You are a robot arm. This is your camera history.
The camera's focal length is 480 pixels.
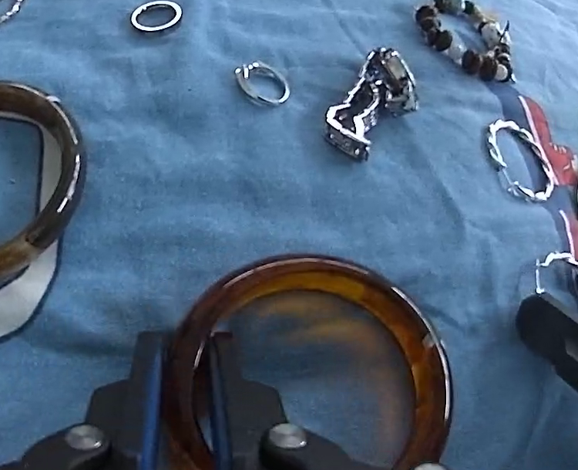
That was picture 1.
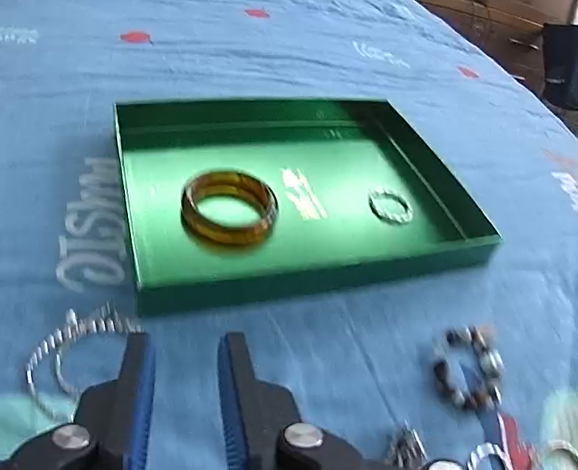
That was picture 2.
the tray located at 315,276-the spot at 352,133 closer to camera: tray located at 315,276
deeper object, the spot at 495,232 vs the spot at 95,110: spot at 95,110
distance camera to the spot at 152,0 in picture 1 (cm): 18.3
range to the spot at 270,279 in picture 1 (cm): 12.6
